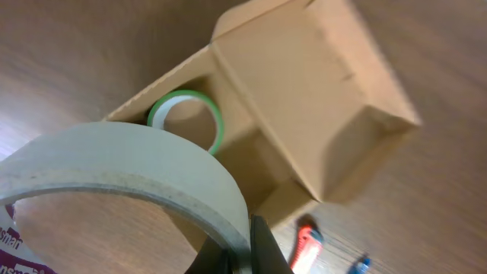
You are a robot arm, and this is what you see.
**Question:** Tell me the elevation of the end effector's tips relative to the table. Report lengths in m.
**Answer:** approx. 0.251 meters

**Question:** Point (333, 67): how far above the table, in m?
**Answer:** approx. 0.058 meters

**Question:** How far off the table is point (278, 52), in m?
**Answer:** approx. 0.082 meters

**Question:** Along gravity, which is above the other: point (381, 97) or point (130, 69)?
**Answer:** point (381, 97)

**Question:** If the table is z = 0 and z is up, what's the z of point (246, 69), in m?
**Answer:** approx. 0.097 meters

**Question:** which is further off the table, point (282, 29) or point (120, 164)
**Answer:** point (120, 164)

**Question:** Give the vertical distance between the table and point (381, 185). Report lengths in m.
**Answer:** approx. 0.000 meters

